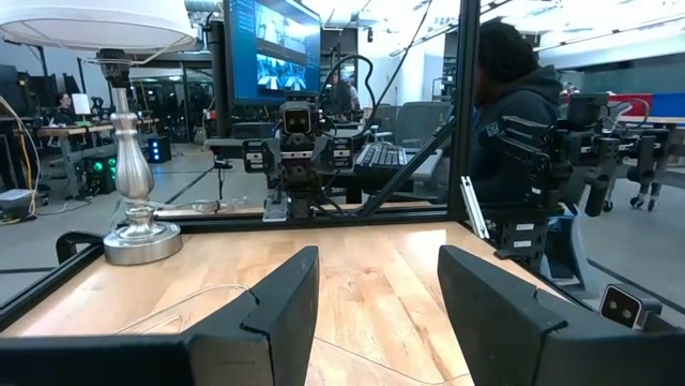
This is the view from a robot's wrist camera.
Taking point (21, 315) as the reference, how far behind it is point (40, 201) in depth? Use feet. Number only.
10.7
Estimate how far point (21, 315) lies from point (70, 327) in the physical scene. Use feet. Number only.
0.3
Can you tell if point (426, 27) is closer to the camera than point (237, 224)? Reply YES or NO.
NO
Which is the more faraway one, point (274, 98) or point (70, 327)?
point (274, 98)
